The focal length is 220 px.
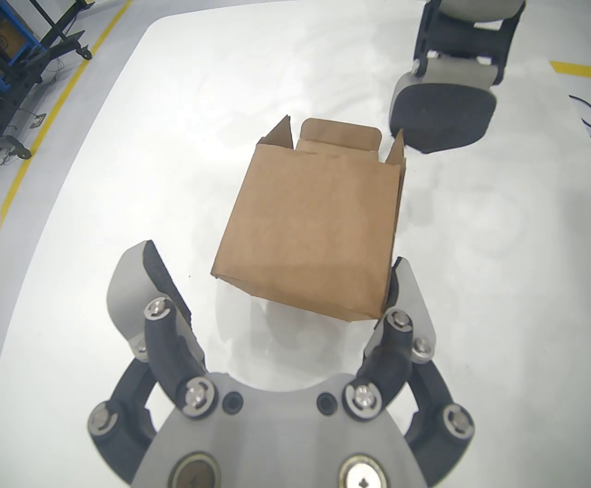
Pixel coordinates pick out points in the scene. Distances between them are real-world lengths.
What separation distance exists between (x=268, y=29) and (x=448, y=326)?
0.417 m

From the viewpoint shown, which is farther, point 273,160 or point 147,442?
point 273,160

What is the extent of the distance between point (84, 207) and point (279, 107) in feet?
0.795

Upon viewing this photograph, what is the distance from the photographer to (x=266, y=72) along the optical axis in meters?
0.267

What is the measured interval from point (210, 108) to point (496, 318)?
0.343 meters

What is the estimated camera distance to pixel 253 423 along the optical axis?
5.5 cm

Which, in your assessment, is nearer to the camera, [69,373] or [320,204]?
[320,204]

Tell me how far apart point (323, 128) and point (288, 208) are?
0.123 metres

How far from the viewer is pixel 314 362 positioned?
16.0cm

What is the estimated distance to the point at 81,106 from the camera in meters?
1.354

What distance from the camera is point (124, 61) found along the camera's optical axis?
1445mm

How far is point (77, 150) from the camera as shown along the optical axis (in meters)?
1.210

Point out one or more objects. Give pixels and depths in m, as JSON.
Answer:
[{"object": "carton", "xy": [313, 230], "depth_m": 0.103}]

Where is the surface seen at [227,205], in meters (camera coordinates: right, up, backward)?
(-0.053, 0.040, -0.212)

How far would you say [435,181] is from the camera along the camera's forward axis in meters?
0.196

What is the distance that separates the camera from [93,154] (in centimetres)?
25.7

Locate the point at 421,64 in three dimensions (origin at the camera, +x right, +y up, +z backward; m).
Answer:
(0.075, 0.098, -0.111)

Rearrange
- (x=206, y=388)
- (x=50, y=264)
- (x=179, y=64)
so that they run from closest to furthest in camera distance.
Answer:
1. (x=206, y=388)
2. (x=50, y=264)
3. (x=179, y=64)
